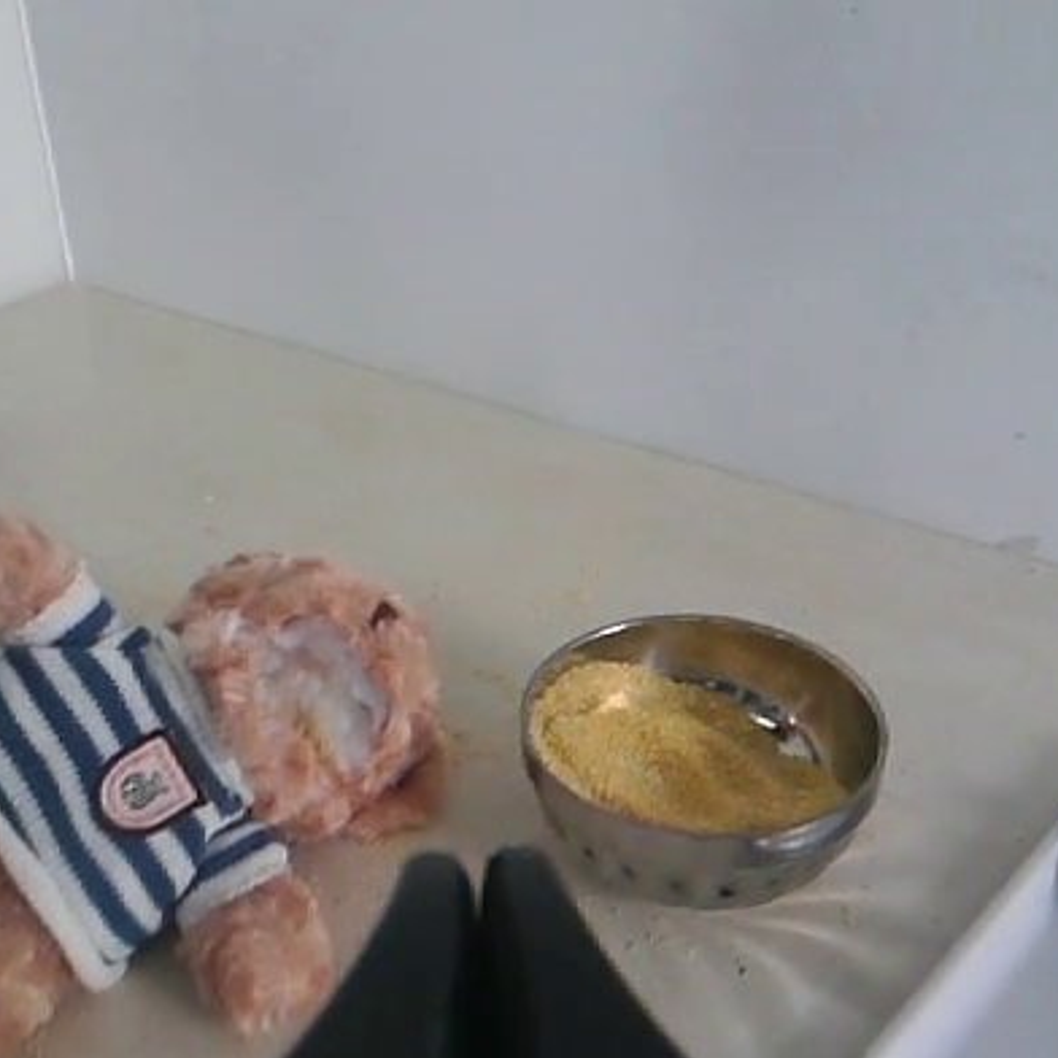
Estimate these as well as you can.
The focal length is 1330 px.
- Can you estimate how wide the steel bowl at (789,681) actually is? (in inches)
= 5.2
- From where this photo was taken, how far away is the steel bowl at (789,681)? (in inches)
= 21.6
